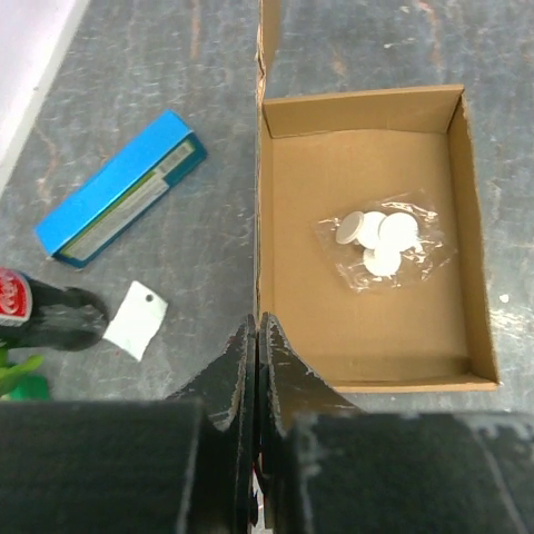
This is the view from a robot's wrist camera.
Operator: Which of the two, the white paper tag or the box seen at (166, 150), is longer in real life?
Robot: The box.
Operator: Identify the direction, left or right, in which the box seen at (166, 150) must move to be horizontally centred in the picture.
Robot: Right.
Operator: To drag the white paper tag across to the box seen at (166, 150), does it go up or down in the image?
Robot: Up.
